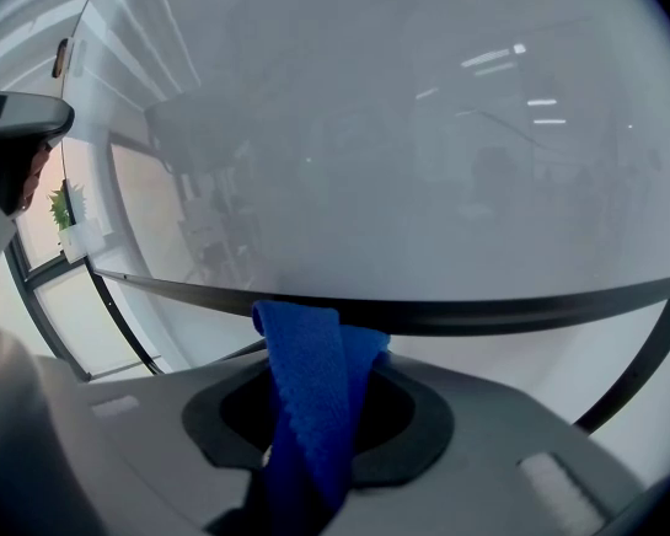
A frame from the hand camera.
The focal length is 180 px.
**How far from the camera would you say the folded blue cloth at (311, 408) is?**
2.6 in

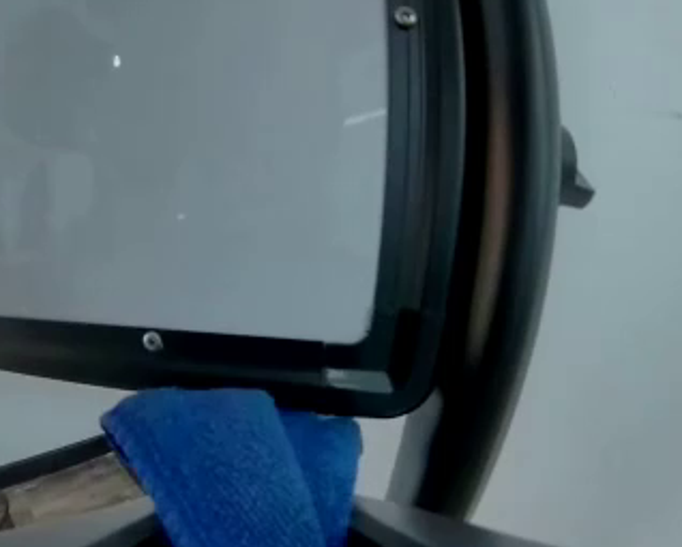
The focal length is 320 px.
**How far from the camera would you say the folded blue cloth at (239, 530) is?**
2.3 in

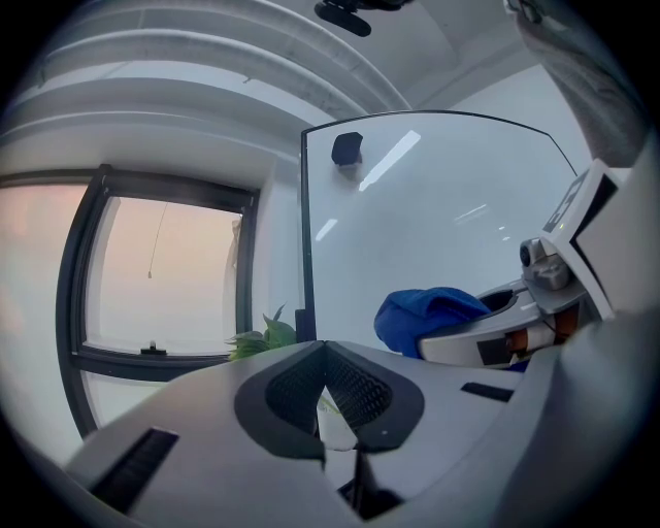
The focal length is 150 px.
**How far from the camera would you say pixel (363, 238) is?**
12.1 in

